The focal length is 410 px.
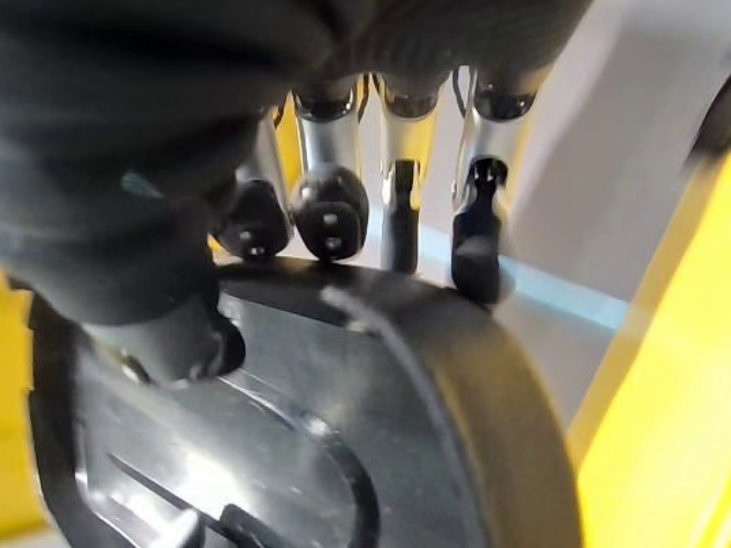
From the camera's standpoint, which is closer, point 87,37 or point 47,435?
point 87,37

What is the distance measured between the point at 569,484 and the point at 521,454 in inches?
0.72

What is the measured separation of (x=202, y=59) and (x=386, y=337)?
0.051 m

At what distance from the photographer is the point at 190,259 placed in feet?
0.234

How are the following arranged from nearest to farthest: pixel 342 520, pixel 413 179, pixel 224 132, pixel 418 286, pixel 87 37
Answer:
pixel 87 37
pixel 224 132
pixel 418 286
pixel 342 520
pixel 413 179

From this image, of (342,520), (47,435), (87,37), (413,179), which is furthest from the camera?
(47,435)

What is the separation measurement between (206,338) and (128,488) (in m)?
0.141

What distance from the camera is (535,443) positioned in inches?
3.15

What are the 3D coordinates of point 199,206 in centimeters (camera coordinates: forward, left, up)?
(7.2, 2.9, 1.2)

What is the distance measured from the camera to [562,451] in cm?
8.6

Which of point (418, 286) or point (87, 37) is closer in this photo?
point (87, 37)

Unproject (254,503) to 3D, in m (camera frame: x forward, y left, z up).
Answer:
(0.128, 0.034, -0.071)

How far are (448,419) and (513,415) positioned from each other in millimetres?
17

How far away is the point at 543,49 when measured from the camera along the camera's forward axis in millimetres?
71

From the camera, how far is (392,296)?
0.081 m

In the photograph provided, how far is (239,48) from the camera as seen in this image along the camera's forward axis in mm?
50

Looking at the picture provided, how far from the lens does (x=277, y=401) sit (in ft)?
0.324

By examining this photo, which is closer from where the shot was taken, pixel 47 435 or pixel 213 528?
pixel 213 528

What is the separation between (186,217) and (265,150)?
29 mm

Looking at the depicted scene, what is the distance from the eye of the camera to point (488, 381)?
3.06 inches

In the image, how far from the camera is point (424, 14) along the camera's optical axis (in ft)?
0.184

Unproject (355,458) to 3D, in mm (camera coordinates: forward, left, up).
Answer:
(97, 2, -43)

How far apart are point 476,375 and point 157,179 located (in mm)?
62
